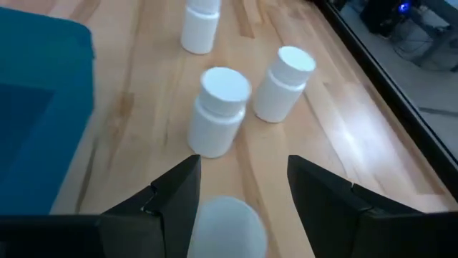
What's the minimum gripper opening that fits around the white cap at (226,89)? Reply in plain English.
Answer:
To grasp the white cap at (226,89), the gripper must open about 34 mm.
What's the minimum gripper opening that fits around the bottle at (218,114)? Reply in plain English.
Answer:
To grasp the bottle at (218,114), the gripper must open about 37 mm.
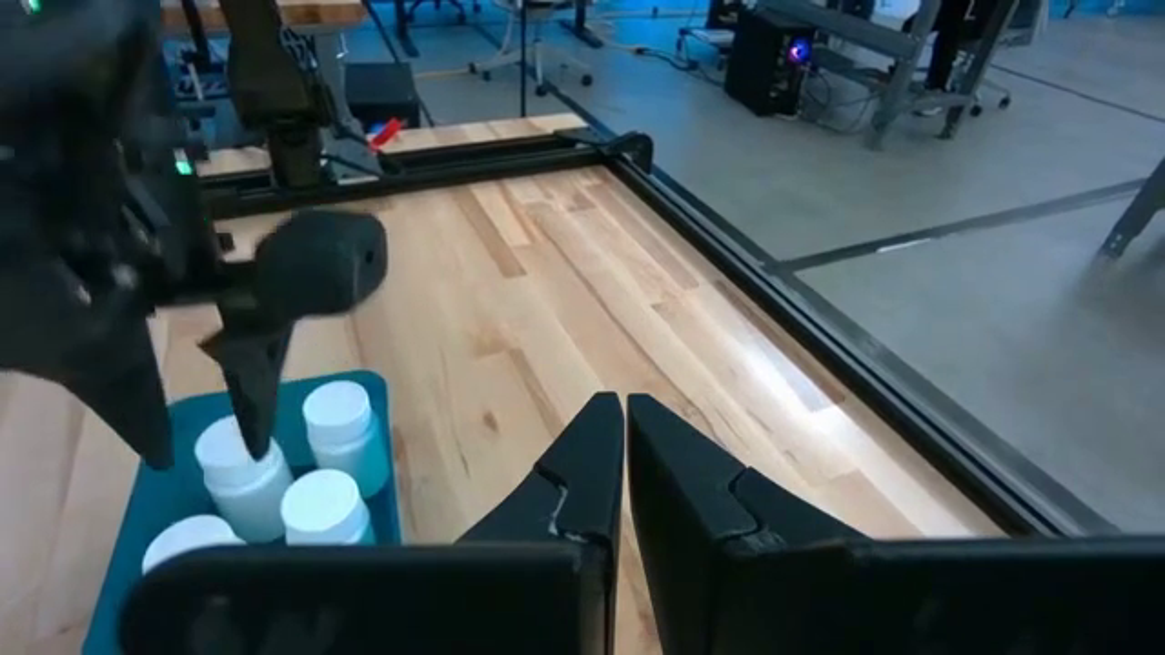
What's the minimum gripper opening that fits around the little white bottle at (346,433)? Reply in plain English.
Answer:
To grasp the little white bottle at (346,433), the gripper must open about 38 mm.
